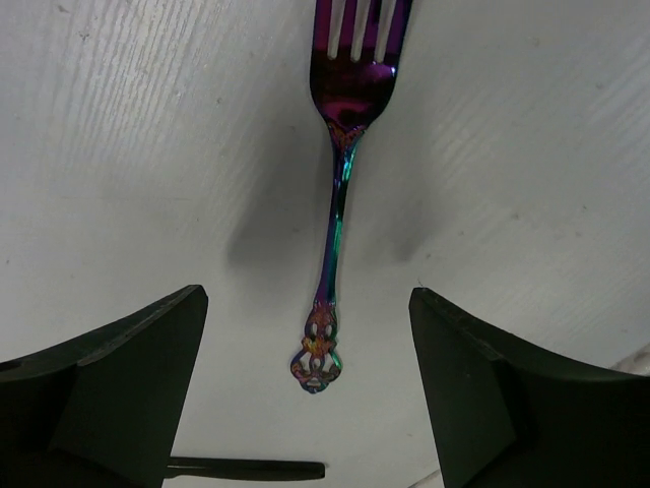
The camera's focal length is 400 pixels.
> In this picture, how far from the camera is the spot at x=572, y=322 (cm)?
The camera is 18.2 centimetres from the spot at x=572, y=322.
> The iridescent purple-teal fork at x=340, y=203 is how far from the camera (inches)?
About 5.8 inches from the camera.
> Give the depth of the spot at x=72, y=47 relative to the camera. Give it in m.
Close to 0.120 metres.
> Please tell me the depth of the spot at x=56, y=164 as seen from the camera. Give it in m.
About 0.142 metres.
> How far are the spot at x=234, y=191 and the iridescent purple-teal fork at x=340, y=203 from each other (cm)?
It's about 4.0 centimetres.
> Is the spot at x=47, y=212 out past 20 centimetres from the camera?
No.
